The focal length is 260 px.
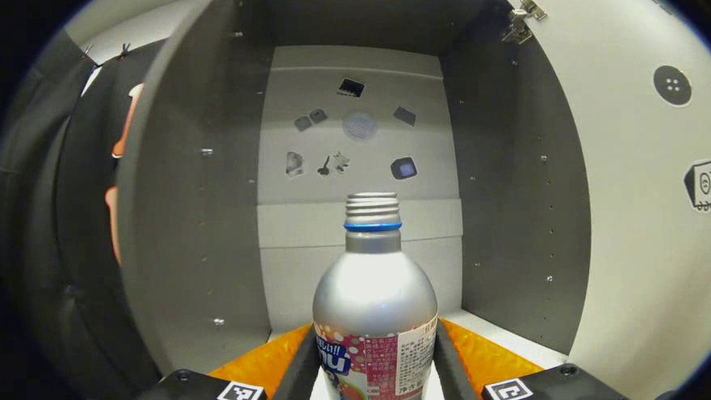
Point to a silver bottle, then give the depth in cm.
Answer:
(375, 294), 9.4 cm

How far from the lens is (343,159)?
434 mm

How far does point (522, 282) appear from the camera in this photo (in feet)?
0.90

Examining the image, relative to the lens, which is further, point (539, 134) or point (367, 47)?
point (367, 47)

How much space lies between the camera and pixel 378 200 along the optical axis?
4.22 inches

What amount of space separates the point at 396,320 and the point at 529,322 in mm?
290

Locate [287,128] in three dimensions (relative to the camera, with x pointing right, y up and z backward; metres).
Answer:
(-0.120, 0.141, -0.427)

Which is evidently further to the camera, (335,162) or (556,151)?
(335,162)

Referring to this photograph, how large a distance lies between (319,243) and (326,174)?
130 mm

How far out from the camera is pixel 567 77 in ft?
0.58

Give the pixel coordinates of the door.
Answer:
(650,196)

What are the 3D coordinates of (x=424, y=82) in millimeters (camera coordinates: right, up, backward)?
(140, 284, -479)

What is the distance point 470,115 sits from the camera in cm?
39.7

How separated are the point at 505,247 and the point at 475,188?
12.8 cm

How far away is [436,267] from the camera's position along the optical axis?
1.380 ft

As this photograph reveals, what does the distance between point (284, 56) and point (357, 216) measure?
1.641 ft

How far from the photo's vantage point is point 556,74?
0.19 metres

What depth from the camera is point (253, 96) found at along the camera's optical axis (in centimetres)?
34.3

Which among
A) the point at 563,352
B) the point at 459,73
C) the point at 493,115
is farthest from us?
the point at 459,73

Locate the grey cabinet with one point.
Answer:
[197,196]
